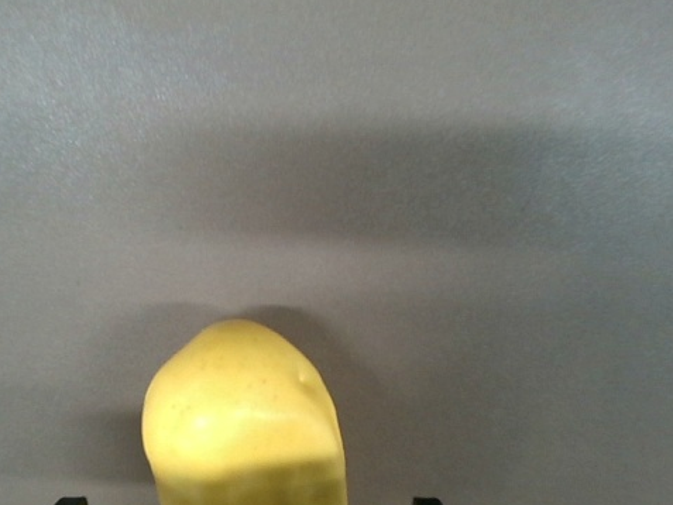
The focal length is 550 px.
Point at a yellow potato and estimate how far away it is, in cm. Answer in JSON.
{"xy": [241, 433], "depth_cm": 13.2}
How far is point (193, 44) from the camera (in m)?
0.142
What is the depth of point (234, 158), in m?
0.151
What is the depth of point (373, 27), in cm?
14.1
